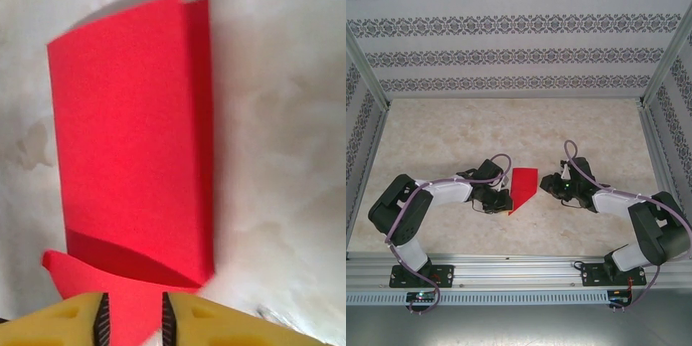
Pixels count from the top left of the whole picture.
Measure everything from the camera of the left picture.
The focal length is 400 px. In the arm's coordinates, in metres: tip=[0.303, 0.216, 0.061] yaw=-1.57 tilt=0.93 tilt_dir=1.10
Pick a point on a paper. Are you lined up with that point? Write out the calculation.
Paper: pixel (134, 148)
Where the gripper would land if lowered straight down: (259, 264)
Error right in the picture: about -0.051 m
Error up in the picture: about 0.036 m
Picture right, in the arm's axes = (cos(yaw), sin(yaw)) = (cos(-1.57), sin(-1.57)) = (0.001, -1.000)
Picture up, in the arm's axes = (-sin(yaw), cos(yaw)) = (1.000, 0.001)
Move = error right * picture right + error up * picture up = -0.051 * (0.001, -1.000) + 0.036 * (1.000, 0.001) = (0.036, 0.051) m
Target = tip + move = (0.303, 0.216) + (0.036, 0.051) = (0.339, 0.267) m
Distance to move = sqrt(0.036^2 + 0.051^2) = 0.062 m
Lined up (within 0.02 m)? 0.062 >= 0.02, so no
